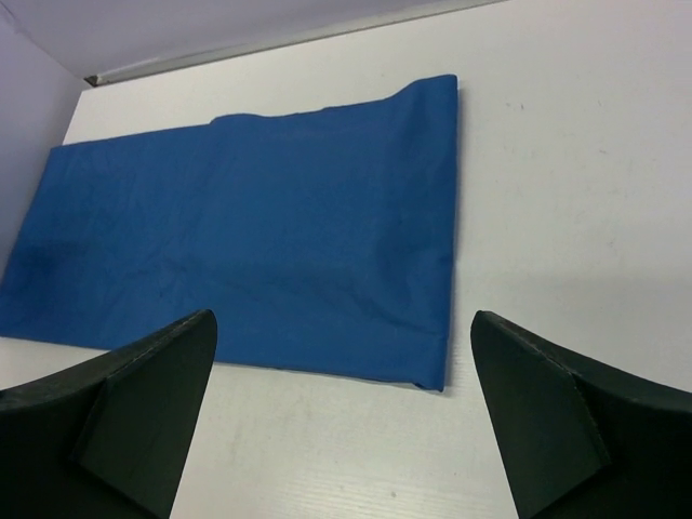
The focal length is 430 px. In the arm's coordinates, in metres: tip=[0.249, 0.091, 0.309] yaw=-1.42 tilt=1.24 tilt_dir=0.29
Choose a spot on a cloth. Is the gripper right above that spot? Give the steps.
Cloth: at (249, 227)
Going straight down, the gripper lands at: (461, 376)
Gap right in the picture ≈ -0.259 m
Gap up in the picture ≈ 0.200 m
Picture right, in the arm's axes = (cos(yaw), sin(yaw)) = (cos(-1.42), sin(-1.42)) = (0.150, -0.989)
Picture up, in the arm's axes = (-sin(yaw), cos(yaw)) = (0.989, 0.150)
Move = gap right * picture right + gap up * picture up = -0.259 * (0.150, -0.989) + 0.200 * (0.989, 0.150) = (0.159, 0.286) m
New position = tip + move = (0.249, 0.091) + (0.159, 0.286) = (0.408, 0.377) m
Length of the move = sqrt(0.159^2 + 0.286^2) = 0.327 m
Lined up (within 0.02 m)? 0.327 >= 0.02, so no
